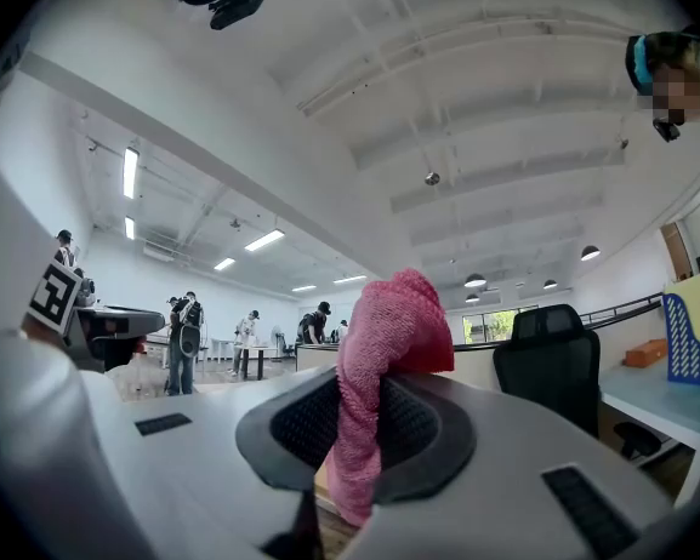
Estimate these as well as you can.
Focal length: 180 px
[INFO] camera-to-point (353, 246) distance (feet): 8
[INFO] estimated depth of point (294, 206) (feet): 5
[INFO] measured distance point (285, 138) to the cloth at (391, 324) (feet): 7
